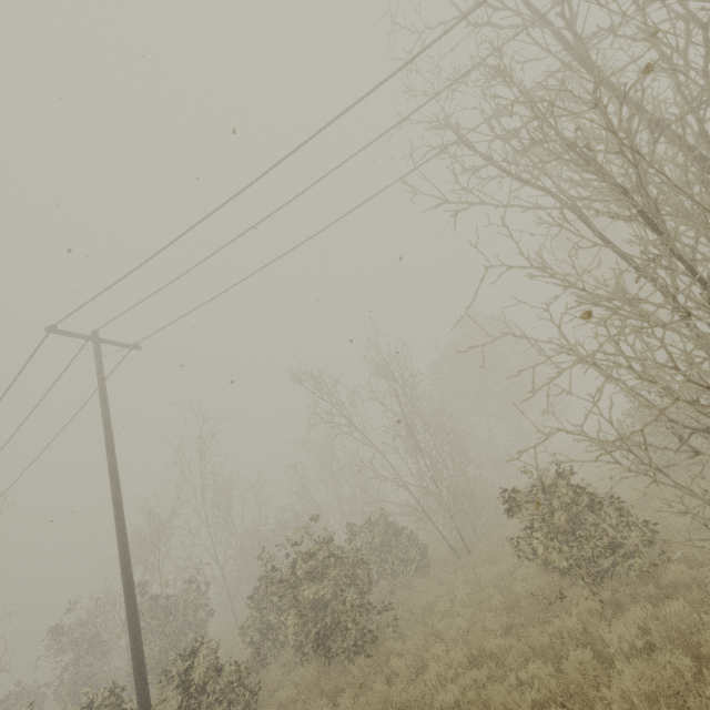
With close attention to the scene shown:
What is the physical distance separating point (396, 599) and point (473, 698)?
8.64 m

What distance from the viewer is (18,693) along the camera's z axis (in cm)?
1770

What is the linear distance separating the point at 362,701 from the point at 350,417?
34.0 ft

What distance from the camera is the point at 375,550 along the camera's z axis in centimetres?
1430

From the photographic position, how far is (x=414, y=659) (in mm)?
8133

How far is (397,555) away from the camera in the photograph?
1445 centimetres

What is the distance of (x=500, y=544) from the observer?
14.2 m

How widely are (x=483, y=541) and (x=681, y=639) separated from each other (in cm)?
1051

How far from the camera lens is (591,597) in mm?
7043

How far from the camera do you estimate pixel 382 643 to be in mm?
9922

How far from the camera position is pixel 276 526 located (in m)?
28.0

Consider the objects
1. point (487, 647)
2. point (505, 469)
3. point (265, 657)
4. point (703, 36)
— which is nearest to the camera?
point (703, 36)

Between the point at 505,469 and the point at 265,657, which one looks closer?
the point at 265,657

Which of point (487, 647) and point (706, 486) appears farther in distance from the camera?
point (706, 486)

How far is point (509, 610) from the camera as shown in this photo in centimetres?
843

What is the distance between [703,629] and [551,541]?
111 inches

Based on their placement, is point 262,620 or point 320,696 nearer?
point 320,696

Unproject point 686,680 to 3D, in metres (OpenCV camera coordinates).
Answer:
(4.07, 4.00, 4.36)

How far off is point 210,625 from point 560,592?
90.5 feet

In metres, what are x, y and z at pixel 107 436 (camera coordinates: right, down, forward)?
(-7.50, 2.47, 10.73)

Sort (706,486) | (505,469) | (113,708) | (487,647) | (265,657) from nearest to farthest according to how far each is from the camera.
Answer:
(487,647) → (113,708) → (706,486) → (265,657) → (505,469)

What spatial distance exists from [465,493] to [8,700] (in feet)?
80.9
